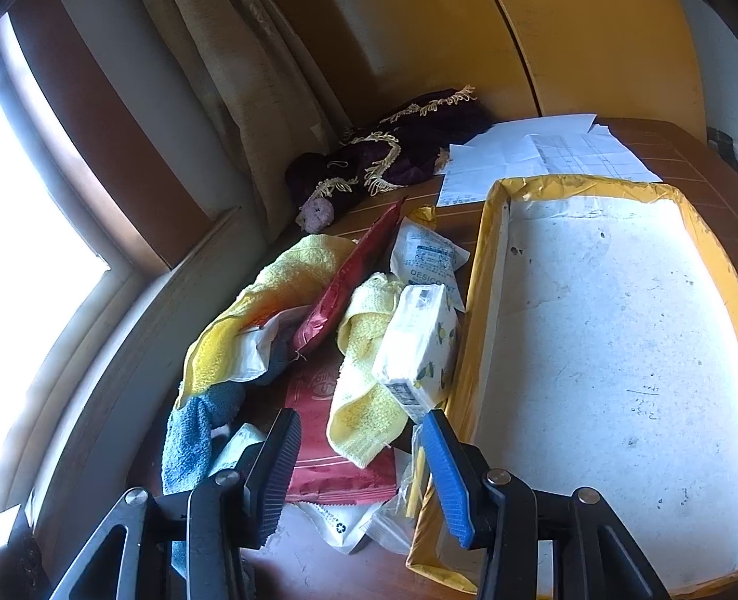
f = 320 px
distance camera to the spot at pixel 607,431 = 0.123 m.
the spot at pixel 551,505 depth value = 0.063 m.
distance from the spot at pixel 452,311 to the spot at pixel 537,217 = 0.176 m.
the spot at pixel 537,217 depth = 0.259 m.
